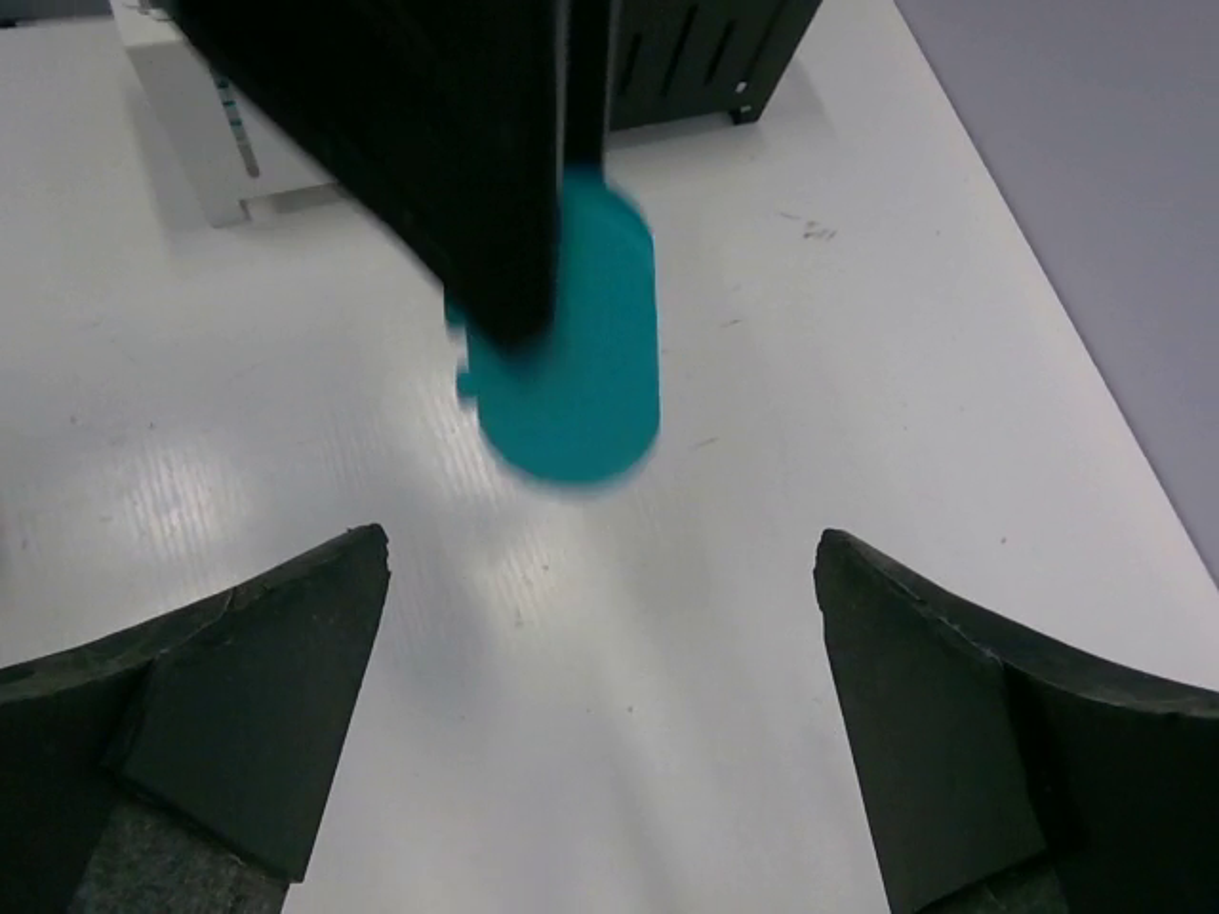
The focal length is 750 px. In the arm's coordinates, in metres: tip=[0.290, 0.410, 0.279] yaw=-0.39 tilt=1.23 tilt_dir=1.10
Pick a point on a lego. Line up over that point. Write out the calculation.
Lego: at (576, 362)
Going straight down, the gripper lands at: (513, 655)
Offset right in the image ≈ -0.005 m (measured in the arm's xy plane; from this camera angle, the point appears right of the landing spot)
Offset up in the image ≈ 0.039 m
Image right, in the arm's axes = (cos(yaw), sin(yaw)) = (cos(-0.39), sin(-0.39)) = (0.925, -0.380)
Image up, in the arm's axes = (-sin(yaw), cos(yaw)) = (0.380, 0.925)
Move = offset right * image right + offset up * image up = -0.005 * (0.925, -0.380) + 0.039 * (0.380, 0.925) = (0.010, 0.038) m
Target = tip + move = (0.290, 0.410) + (0.010, 0.038) = (0.300, 0.448) m
Length of the move = sqrt(0.010^2 + 0.038^2) = 0.039 m
Lined up before moving (within 0.02 m)? 0.039 >= 0.02, so no
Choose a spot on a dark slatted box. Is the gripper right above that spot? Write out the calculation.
Dark slatted box: at (705, 54)
Going straight down, the gripper lands at: (513, 655)
Offset right in the image ≈ 0.094 m
Offset up in the image ≈ 0.352 m
Image right, in the arm's axes = (cos(yaw), sin(yaw)) = (cos(-0.39), sin(-0.39)) = (0.925, -0.380)
Image up, in the arm's axes = (-sin(yaw), cos(yaw)) = (0.380, 0.925)
Move = offset right * image right + offset up * image up = 0.094 * (0.925, -0.380) + 0.352 * (0.380, 0.925) = (0.221, 0.290) m
Target = tip + move = (0.290, 0.410) + (0.221, 0.290) = (0.511, 0.700) m
Length of the move = sqrt(0.221^2 + 0.290^2) = 0.365 m
Lined up (within 0.02 m)? 0.365 >= 0.02, so no
